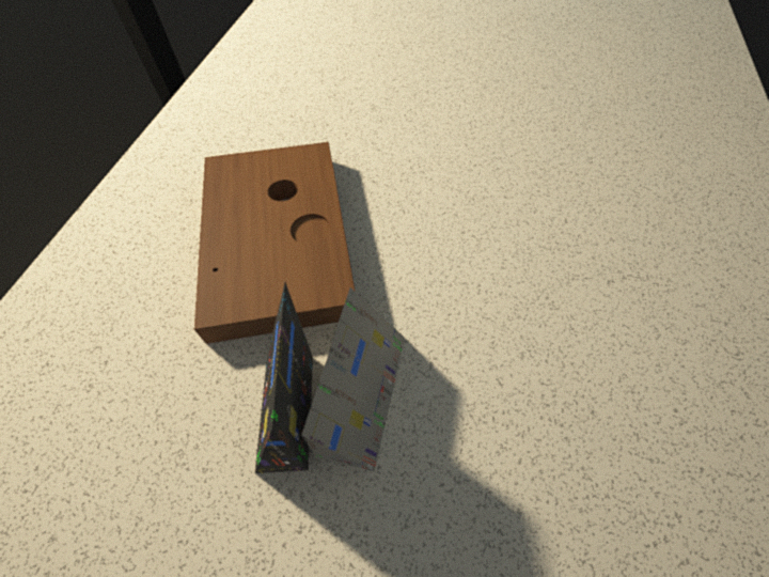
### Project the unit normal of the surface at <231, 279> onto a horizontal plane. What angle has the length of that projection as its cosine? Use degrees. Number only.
90

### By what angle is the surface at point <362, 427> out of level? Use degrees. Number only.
56

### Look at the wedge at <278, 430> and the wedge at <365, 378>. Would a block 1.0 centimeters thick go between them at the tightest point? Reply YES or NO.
NO

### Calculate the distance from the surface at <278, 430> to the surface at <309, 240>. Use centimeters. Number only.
18.8

